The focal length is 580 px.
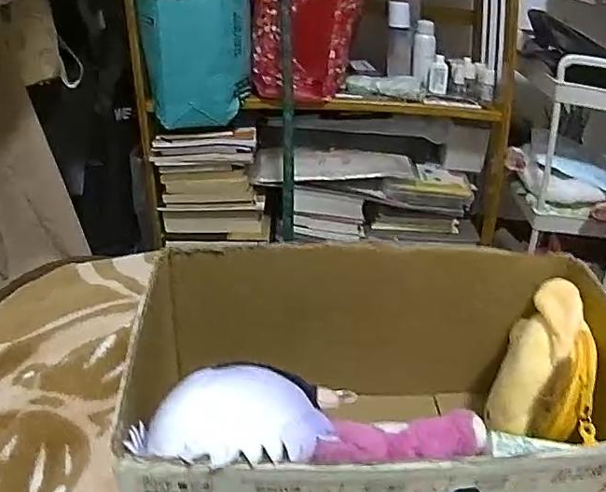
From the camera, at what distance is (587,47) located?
32.46 inches

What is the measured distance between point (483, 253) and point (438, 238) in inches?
34.43

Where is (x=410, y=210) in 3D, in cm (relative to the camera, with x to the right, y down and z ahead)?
(21.9, -7.5, 115.4)

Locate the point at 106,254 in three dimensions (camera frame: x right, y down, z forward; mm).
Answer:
(-398, 13, 1128)

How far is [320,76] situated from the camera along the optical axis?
0.998 metres

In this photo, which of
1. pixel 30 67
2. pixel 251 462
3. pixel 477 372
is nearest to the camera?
pixel 251 462

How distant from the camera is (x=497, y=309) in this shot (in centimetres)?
33.2

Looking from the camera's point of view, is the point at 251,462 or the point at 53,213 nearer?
the point at 251,462

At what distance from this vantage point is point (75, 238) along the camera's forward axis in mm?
1037

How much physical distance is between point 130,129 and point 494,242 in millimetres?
803

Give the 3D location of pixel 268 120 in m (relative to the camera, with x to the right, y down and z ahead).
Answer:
(-0.059, -0.237, 1.070)

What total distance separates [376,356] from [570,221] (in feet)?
2.450

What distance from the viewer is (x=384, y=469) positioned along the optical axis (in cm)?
18.2

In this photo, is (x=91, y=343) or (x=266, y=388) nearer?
(x=266, y=388)

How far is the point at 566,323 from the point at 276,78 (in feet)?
2.631

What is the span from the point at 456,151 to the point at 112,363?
90.8 cm

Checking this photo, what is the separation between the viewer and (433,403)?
0.358m

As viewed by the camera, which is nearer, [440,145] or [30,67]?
[30,67]

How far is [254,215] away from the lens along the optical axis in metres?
1.111

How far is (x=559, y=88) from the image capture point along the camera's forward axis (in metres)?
0.835

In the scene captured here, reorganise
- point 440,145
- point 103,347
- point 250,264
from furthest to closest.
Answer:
point 440,145 > point 103,347 > point 250,264

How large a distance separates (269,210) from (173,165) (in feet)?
0.685

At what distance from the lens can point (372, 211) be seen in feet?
3.814
